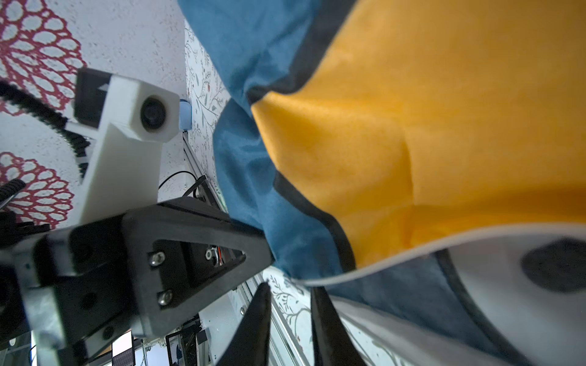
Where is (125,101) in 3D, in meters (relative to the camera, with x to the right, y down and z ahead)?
(-0.086, -0.039, 0.107)

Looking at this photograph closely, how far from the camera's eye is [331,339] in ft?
0.210

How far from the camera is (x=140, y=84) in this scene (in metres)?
0.108

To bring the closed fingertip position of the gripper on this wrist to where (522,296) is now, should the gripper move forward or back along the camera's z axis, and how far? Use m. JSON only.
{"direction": "back", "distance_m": 0.030}

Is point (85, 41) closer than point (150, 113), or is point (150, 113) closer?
point (150, 113)

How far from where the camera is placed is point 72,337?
0.277 feet

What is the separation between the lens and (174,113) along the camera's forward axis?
0.133m

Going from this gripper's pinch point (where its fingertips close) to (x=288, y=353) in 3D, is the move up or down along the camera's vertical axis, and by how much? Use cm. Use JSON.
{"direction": "down", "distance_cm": 10.6}

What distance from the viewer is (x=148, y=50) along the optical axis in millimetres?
410

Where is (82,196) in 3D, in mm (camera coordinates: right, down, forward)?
(-108, 8, 106)

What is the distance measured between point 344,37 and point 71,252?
0.128 m

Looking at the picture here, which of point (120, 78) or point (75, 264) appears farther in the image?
point (120, 78)

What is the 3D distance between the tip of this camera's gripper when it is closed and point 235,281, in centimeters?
3.2

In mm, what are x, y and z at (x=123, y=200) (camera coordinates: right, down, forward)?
(-99, 11, 122)

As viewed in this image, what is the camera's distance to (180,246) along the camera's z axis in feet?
0.386

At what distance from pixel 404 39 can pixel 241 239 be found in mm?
99

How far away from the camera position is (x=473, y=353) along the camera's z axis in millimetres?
77

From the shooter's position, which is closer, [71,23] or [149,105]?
[149,105]

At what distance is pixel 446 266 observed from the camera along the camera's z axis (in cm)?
8.0

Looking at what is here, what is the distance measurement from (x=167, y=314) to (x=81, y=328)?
1.25 inches

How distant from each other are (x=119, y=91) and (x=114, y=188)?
1.96 inches

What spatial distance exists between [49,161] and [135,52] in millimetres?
272

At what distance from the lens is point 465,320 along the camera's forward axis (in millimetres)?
78

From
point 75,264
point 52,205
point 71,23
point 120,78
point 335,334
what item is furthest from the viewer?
point 52,205

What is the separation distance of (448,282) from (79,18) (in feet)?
1.917

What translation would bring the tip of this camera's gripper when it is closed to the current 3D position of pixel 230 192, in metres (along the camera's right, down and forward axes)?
(-0.034, -0.045, 0.018)

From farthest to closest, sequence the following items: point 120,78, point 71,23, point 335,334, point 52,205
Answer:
point 52,205, point 71,23, point 120,78, point 335,334
